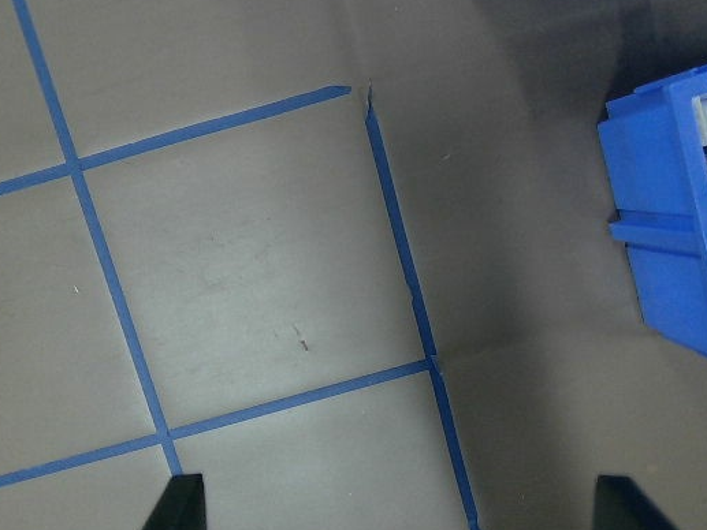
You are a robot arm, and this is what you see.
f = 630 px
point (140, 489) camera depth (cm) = 54.4
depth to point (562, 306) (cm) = 53.9
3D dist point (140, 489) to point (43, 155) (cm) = 29.5
